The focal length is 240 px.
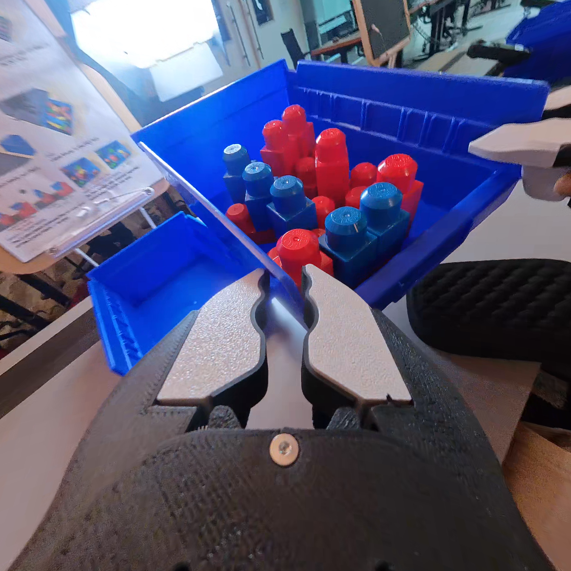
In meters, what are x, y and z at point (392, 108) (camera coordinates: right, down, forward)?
(0.100, -0.165, 0.224)

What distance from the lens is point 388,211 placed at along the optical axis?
15.6 cm

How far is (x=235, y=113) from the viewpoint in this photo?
29.9 cm

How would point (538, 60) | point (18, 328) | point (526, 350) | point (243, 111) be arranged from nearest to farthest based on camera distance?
1. point (526, 350)
2. point (243, 111)
3. point (538, 60)
4. point (18, 328)

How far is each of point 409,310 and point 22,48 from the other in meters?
0.691

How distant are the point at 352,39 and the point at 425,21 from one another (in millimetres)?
2493

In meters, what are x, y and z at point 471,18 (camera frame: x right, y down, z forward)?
(3.344, -4.789, 4.311)

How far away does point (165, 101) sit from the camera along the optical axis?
64.6cm

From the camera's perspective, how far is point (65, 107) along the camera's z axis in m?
0.405

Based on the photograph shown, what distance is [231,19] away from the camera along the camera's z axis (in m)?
4.038

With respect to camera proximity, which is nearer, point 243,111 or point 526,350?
point 526,350

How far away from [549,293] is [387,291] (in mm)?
241

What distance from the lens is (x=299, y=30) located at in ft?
15.712

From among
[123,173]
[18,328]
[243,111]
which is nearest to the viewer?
[243,111]

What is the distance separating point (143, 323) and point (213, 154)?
33.2 cm

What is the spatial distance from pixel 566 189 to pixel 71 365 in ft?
2.224

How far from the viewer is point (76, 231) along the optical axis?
422mm

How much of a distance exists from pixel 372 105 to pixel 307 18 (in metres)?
6.658

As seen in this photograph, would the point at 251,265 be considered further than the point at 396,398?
Yes

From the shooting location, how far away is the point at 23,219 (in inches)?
15.42

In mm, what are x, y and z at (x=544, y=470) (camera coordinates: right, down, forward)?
(201, 143, 186)

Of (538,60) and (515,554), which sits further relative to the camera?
(538,60)

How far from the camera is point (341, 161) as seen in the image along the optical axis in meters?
0.211
